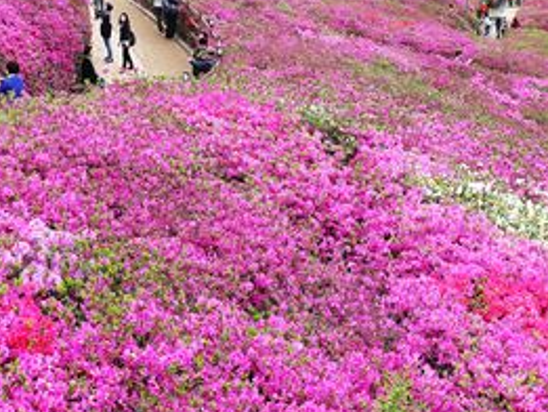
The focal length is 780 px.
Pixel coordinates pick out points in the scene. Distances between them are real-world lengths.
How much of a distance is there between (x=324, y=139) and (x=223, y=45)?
8022 mm

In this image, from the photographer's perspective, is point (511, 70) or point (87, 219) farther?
point (511, 70)

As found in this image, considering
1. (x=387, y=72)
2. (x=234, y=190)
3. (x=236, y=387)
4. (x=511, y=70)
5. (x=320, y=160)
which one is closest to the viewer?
(x=236, y=387)

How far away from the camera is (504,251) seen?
1350 centimetres

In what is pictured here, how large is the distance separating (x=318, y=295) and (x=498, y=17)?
41792 millimetres

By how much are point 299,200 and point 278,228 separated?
135cm

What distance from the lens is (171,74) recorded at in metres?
21.7

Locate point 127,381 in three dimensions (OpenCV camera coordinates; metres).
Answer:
(-1.47, 1.73, 7.78)

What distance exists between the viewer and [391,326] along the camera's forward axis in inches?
433

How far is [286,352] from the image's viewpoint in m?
9.24

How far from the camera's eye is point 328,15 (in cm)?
3178

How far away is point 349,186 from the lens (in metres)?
14.2

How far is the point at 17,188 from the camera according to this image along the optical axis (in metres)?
10.0

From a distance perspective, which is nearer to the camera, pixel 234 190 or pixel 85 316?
pixel 85 316

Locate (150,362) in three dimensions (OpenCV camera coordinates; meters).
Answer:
(-1.28, 1.60, 8.05)

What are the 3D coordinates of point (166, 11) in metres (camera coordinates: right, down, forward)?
(-3.49, -6.35, 24.92)

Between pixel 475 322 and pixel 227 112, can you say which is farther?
pixel 227 112

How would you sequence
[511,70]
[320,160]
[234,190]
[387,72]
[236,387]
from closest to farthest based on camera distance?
[236,387] → [234,190] → [320,160] → [387,72] → [511,70]

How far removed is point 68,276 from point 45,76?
491 inches

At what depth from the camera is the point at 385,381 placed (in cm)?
970

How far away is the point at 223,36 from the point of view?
77.9 feet

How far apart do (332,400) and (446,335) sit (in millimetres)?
2786

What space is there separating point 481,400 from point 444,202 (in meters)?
5.48
